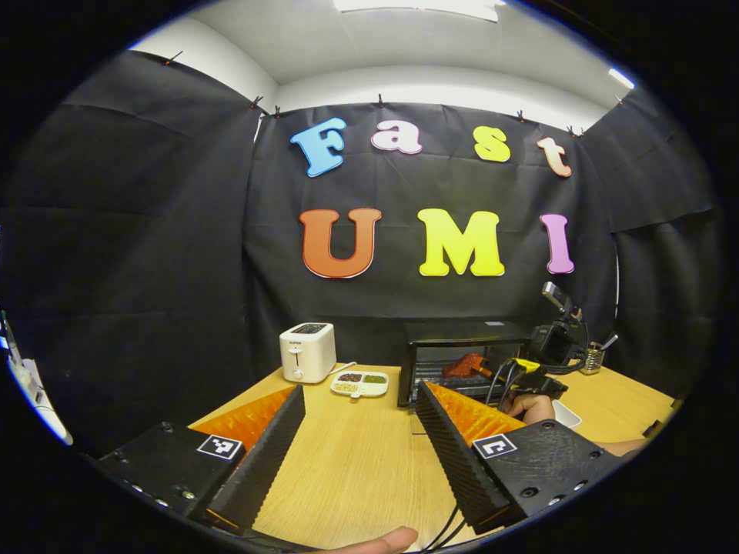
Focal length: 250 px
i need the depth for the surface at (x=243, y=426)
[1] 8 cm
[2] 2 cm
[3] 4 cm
[1]

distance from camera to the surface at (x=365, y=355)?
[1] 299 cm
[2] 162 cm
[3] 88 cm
[3]

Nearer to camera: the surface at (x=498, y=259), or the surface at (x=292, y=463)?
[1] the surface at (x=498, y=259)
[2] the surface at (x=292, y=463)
[2]

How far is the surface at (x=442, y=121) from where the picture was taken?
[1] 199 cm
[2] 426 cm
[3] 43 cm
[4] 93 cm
[4]

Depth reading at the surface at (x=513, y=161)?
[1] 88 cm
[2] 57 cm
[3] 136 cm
[1]

